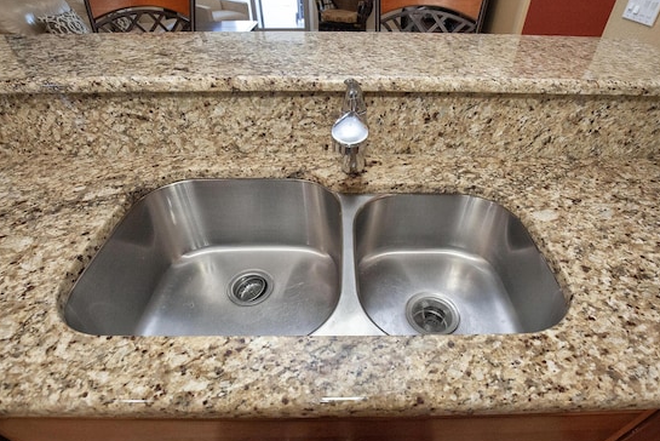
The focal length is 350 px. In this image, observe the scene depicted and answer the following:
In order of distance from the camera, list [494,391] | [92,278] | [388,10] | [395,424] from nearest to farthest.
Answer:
[494,391] → [395,424] → [92,278] → [388,10]

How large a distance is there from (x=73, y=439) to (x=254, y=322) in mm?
317

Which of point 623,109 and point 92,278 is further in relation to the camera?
point 623,109

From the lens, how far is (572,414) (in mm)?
433

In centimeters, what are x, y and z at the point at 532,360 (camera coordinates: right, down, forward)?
(24, 17, 40)

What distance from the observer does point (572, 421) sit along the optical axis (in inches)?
17.5

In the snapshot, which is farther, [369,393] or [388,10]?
[388,10]

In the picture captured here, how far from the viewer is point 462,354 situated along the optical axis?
1.34 feet

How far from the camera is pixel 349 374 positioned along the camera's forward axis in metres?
0.40

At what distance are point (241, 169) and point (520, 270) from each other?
61 cm

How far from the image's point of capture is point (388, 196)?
0.73 meters

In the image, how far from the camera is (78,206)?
663 millimetres

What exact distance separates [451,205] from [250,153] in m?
0.46

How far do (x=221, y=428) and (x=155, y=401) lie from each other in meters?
0.12

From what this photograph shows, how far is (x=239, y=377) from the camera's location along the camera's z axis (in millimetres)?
397

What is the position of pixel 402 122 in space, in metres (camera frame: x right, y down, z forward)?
(0.16, -0.21, 0.76)

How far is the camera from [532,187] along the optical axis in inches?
26.9

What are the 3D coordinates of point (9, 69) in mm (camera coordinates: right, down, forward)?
(-658, -309, 758)

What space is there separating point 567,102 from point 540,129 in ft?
0.22

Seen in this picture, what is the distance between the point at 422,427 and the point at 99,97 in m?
0.85

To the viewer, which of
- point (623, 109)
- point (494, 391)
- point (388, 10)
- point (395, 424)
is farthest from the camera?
point (388, 10)

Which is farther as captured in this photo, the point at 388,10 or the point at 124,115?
the point at 388,10

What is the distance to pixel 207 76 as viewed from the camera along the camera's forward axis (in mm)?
709
